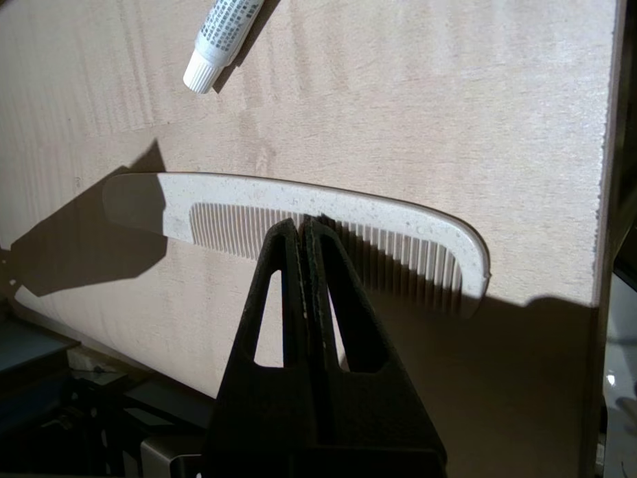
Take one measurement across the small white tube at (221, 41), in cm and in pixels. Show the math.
Physical size ≈ 1.2 cm
Edges: (200, 31), (238, 50)
Size in pixels = √((238 - 200)² + (50 - 31)²) = 42 px
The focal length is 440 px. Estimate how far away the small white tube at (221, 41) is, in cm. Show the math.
Distance from the camera = focal length · physical size / size in pixels = 440 · 1.2 / 42 = 12.6 cm
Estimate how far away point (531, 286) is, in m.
0.093
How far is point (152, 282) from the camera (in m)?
0.200
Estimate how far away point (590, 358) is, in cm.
8.9
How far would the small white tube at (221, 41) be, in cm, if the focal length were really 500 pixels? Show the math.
Distance from the camera = focal length · physical size / size in pixels = 500 · 1.2 / 42 = 14.3 cm
